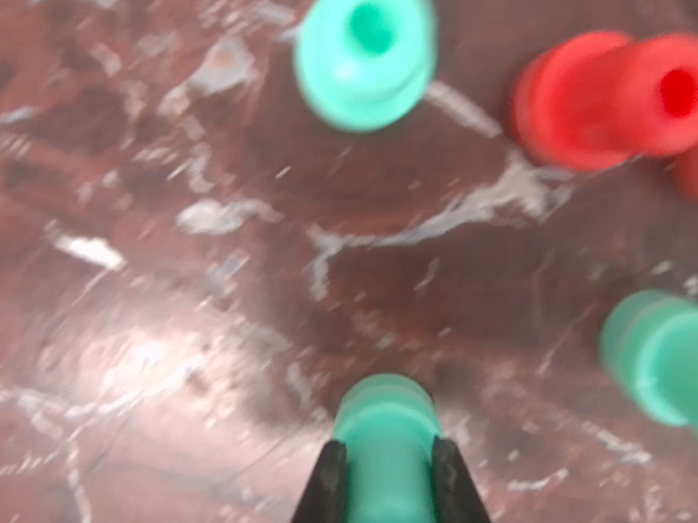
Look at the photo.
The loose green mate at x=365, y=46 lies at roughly 6 centimeters from the camera.
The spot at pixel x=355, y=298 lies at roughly 11 centimeters from the camera.
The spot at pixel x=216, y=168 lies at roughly 11 centimeters from the camera.
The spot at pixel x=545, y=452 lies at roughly 12 centimeters from the camera.
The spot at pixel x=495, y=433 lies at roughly 12 centimeters from the camera.
